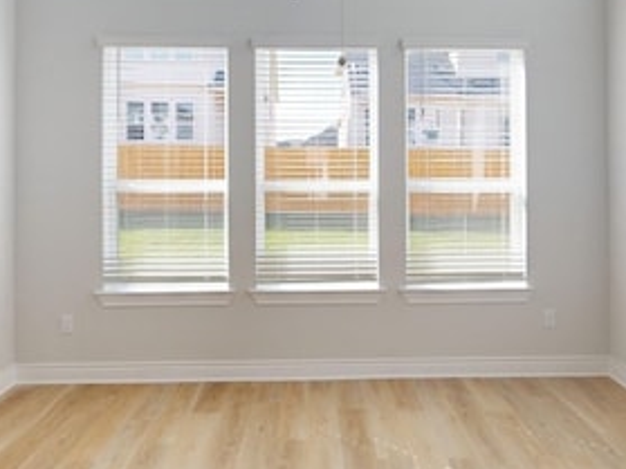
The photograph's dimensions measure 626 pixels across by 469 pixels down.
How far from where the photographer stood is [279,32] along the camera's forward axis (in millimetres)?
4598

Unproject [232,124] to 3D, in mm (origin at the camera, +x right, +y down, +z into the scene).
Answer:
(-521, -724, 4682)

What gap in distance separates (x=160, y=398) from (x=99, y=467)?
99 cm

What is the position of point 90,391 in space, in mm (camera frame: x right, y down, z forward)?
(-1353, 943, 4613)

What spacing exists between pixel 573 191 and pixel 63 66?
3.40 metres

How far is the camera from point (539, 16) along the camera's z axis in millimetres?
4593

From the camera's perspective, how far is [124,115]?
4.69m

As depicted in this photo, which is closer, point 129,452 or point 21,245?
point 129,452

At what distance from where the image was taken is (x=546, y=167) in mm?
4699

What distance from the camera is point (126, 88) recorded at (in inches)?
184

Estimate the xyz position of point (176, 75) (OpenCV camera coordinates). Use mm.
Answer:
(-887, -1044, 4668)

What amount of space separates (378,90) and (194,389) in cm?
221

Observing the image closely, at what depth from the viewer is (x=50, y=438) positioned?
3850mm

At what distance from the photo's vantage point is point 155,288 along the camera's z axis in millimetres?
4757

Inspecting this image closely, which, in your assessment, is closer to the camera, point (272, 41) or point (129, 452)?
point (129, 452)

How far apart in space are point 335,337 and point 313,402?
57 centimetres

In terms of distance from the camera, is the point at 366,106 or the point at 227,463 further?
the point at 366,106

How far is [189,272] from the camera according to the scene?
15.7 ft

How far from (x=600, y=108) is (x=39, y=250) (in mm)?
3750

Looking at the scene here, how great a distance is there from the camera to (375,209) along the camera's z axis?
477 cm

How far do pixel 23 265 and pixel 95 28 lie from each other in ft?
5.19
